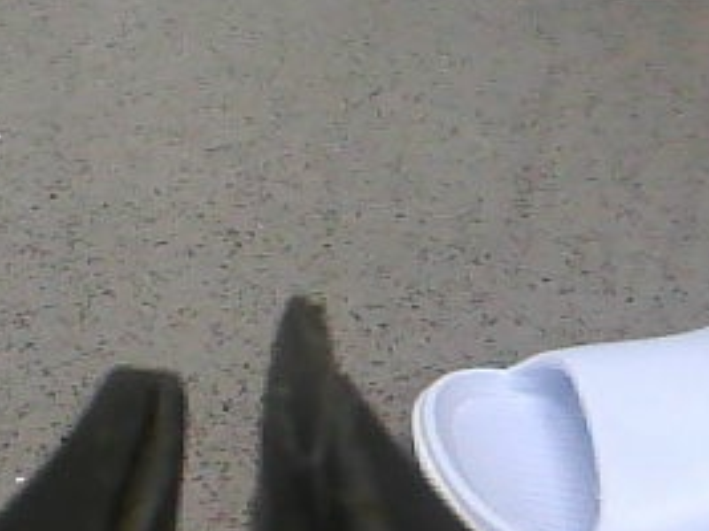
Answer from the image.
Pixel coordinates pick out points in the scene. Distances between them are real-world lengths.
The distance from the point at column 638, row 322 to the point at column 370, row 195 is 12 cm.
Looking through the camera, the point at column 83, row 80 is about 62 cm away.
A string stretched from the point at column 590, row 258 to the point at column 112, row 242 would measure 19 cm.
